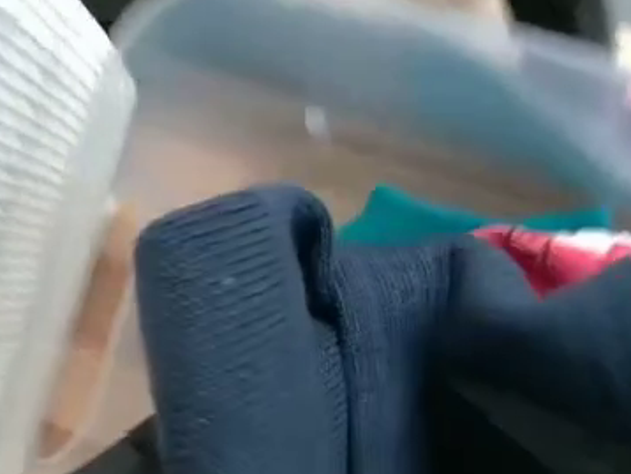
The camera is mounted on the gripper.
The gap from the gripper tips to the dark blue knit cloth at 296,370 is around 3.6 centimeters.
